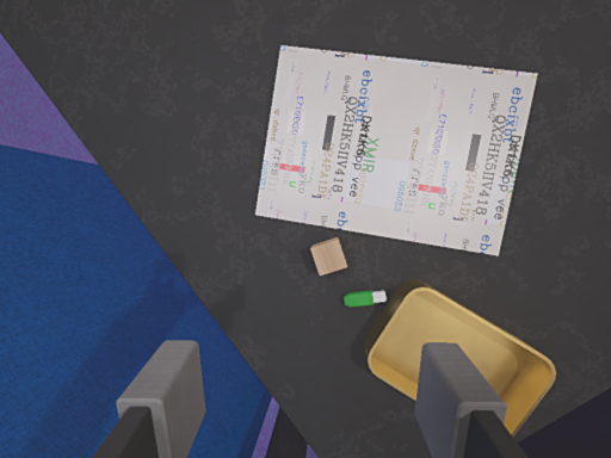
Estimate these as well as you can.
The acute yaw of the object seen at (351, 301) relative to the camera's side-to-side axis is 9°.
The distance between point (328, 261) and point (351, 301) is 6.1 centimetres.
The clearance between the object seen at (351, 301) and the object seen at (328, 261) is 3.7 centimetres.
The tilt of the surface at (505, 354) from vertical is 90°.
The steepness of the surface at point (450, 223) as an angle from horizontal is 0°.
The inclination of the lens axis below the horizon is 83°.
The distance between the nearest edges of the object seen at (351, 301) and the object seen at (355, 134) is 6.5 centimetres.
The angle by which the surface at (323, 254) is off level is 0°.
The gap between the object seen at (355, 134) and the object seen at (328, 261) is 1.0 centimetres.
